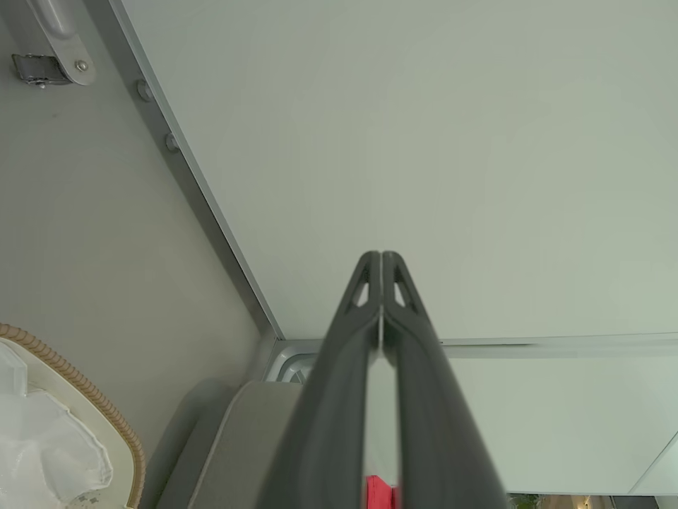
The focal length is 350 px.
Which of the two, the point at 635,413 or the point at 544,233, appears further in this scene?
the point at 635,413

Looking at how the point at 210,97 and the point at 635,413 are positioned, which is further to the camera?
the point at 635,413

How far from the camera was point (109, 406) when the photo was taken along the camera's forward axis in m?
0.384

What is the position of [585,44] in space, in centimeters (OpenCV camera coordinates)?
(32.4, -27.8, 40.6)

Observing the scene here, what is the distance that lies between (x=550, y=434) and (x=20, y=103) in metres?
1.369

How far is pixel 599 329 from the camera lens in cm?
70.7

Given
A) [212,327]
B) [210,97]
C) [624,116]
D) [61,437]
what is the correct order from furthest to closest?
[212,327] → [210,97] → [624,116] → [61,437]

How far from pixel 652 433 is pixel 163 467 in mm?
1236

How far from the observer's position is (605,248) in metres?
0.582

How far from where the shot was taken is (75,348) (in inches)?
19.73

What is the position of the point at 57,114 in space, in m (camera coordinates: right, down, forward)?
(-0.392, -0.196, 0.491)

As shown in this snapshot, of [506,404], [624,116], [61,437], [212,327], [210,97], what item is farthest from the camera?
[506,404]

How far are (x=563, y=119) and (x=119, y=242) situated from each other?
28.22 inches

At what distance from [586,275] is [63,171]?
2.929 feet

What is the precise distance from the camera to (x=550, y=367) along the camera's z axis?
796 mm

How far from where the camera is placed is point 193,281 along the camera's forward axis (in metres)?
0.739

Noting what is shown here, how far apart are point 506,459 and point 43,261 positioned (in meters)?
1.310

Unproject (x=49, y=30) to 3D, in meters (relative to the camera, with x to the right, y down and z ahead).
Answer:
(-0.346, -0.267, 0.411)

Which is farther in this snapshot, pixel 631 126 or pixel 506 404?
pixel 506 404

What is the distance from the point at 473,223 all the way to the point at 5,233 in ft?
2.214

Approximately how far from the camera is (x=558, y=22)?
40.0 centimetres

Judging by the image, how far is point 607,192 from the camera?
0.518 metres

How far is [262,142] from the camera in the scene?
0.596 meters
